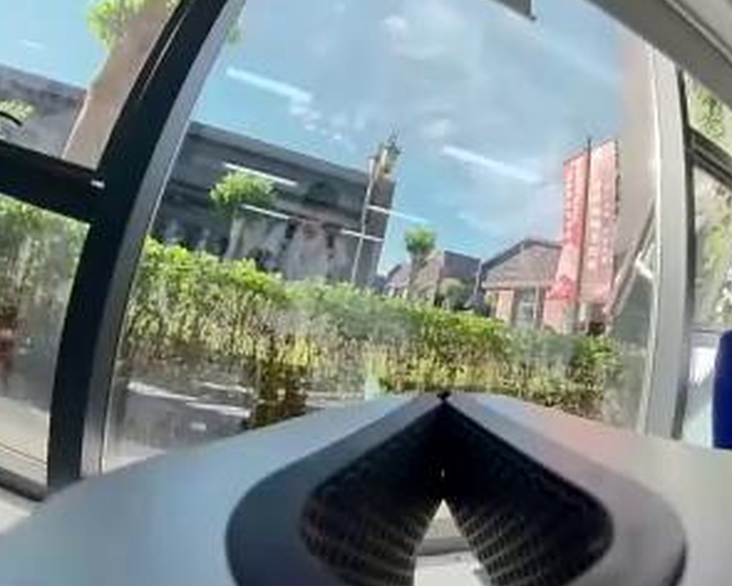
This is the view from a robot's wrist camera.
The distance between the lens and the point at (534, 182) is 41.9 in.
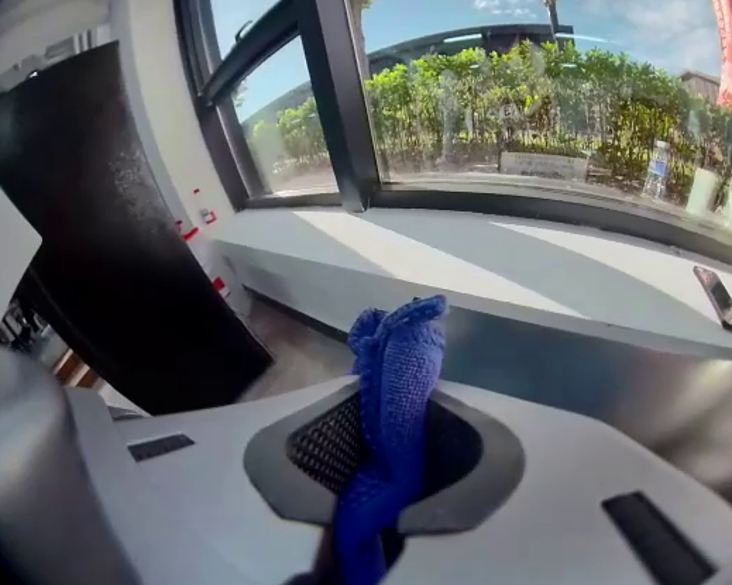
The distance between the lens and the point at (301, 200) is 31.9 in.
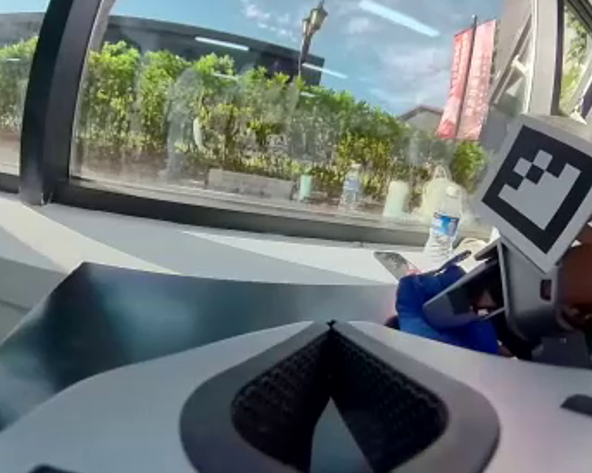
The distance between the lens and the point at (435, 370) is 2.8 in.
